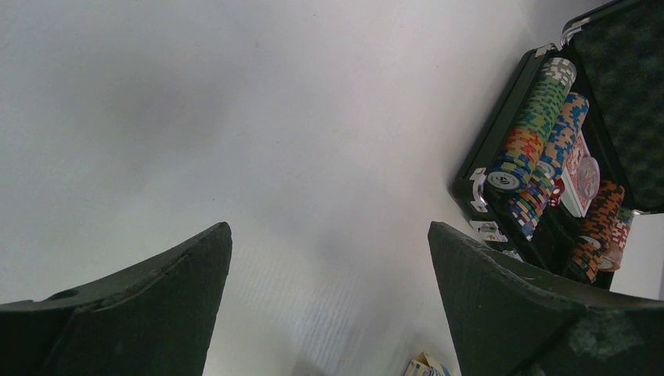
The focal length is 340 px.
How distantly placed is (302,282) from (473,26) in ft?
0.943

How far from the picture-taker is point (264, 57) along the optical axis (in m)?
0.205

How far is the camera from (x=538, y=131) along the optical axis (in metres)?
0.299

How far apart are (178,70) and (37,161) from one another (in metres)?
0.077

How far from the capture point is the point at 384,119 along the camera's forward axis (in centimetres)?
25.8

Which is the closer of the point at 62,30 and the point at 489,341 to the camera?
the point at 489,341

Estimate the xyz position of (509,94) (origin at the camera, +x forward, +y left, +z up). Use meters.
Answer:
(0.326, -0.172, 0.093)

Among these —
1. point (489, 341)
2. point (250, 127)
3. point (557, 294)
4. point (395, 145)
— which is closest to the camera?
point (557, 294)

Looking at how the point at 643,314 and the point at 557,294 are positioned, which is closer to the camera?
the point at 643,314

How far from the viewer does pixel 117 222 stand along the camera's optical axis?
6.41 inches

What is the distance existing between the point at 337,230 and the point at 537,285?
0.163m

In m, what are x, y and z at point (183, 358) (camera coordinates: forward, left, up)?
(0.101, 0.045, -0.051)

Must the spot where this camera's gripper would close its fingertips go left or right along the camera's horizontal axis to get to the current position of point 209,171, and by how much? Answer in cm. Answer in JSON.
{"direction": "left", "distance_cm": 6.8}

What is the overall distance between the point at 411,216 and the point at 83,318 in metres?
0.241

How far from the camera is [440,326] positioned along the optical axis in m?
0.296

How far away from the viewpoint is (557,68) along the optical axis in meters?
0.331

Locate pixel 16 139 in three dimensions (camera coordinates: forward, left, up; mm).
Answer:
(143, 136, 22)

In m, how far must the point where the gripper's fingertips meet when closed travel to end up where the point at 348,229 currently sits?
0.092

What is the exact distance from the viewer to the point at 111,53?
0.161 meters

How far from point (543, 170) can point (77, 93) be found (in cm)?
35.7

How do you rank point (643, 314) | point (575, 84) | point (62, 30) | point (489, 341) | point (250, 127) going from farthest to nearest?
1. point (575, 84)
2. point (250, 127)
3. point (62, 30)
4. point (489, 341)
5. point (643, 314)

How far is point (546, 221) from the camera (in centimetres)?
38.0

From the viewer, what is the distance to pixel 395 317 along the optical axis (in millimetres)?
266

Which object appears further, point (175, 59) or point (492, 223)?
point (492, 223)

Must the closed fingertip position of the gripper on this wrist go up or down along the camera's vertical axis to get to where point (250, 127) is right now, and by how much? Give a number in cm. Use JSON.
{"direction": "up", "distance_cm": 5.5}

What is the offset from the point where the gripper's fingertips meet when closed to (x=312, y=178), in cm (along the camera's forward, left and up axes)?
(7.4, 1.2, 2.5)

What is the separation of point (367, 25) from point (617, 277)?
22.95 inches
